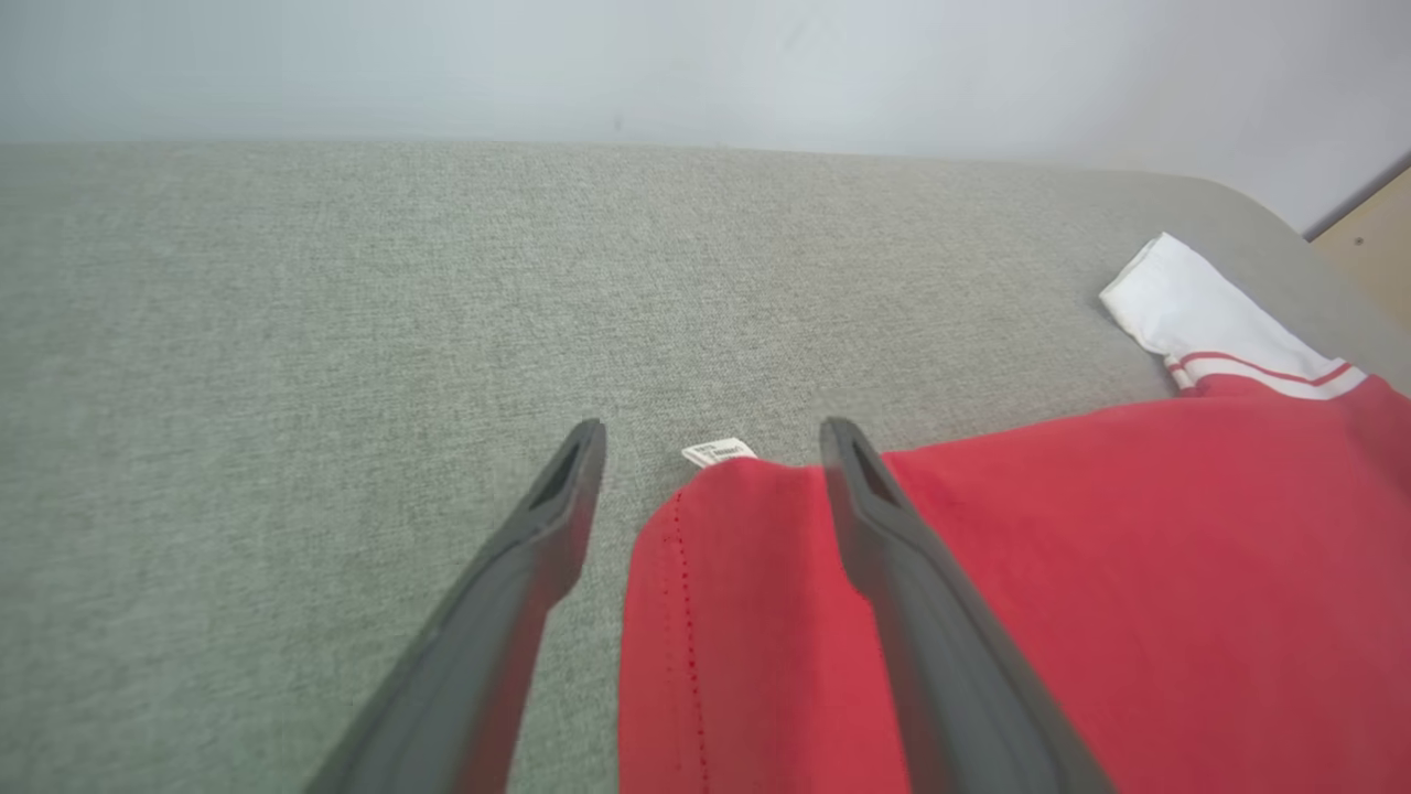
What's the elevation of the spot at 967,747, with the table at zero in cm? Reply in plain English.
Relative to the table, the height of the spot at 967,747 is 6.3 centimeters.
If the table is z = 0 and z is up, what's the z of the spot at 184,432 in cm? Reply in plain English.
Relative to the table, the height of the spot at 184,432 is 0.0 centimeters.
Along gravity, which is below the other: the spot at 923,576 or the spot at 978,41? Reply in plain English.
Of the spot at 923,576 and the spot at 978,41, the spot at 978,41 is lower.
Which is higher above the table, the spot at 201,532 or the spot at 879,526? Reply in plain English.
The one that's higher is the spot at 879,526.
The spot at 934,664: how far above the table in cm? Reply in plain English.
Relative to the table, the height of the spot at 934,664 is 6.0 centimeters.
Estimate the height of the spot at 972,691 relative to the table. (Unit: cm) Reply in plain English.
Relative to the table, the height of the spot at 972,691 is 6.4 centimeters.
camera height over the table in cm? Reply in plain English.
The camera is 12.0 centimeters above the table.
